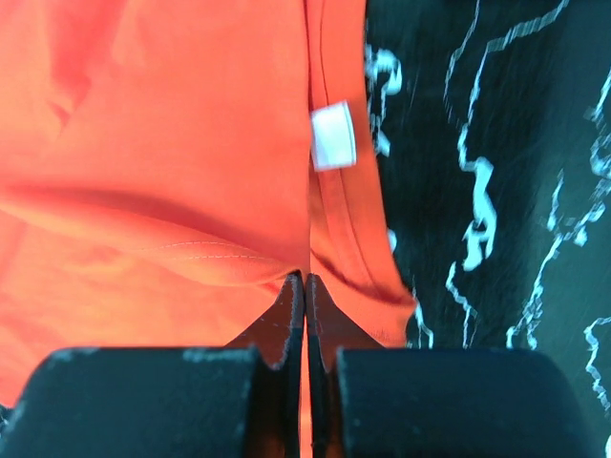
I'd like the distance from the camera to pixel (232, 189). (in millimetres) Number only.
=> 192
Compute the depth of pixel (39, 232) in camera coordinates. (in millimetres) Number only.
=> 260
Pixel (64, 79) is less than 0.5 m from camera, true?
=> yes
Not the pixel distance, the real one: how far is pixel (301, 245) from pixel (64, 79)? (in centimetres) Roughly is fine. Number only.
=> 16
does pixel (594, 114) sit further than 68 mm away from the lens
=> yes
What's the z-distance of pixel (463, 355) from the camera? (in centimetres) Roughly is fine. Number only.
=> 3
